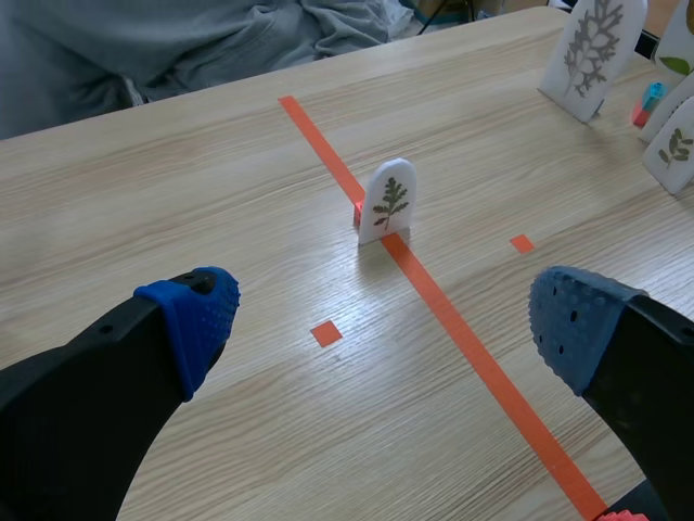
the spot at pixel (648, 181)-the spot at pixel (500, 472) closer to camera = The spot at pixel (500, 472).
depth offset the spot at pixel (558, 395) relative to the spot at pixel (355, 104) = -21 centimeters.
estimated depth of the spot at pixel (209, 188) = 45 centimeters.
